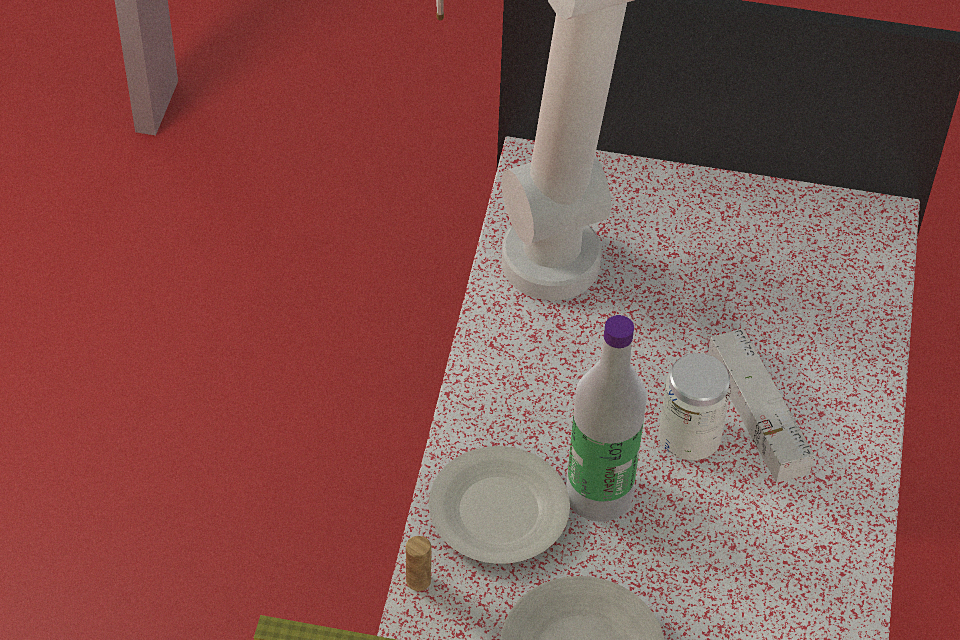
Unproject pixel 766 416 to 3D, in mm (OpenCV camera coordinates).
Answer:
(329, 111, 2302)

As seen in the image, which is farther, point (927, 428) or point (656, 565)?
point (927, 428)

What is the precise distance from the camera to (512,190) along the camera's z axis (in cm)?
237.7

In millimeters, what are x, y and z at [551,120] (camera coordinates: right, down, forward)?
(80, -222, 2228)

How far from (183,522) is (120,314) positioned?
1.462ft

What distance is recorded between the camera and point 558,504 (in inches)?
88.50

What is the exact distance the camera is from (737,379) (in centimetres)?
233.5

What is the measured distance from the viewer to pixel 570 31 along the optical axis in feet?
6.874

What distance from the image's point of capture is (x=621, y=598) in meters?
2.166

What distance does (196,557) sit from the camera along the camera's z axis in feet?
10.206

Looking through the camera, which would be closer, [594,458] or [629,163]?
[594,458]

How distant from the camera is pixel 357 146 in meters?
3.679

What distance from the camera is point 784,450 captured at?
7.454 ft

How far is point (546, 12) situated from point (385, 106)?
1.320 m

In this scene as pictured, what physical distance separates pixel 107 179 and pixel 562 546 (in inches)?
65.34

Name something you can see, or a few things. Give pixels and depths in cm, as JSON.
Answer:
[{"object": "bottle", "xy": [607, 429], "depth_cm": 211.5}, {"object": "jar", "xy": [694, 406], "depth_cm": 222.8}]

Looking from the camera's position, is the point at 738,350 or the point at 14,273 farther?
the point at 14,273

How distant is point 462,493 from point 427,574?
131 millimetres
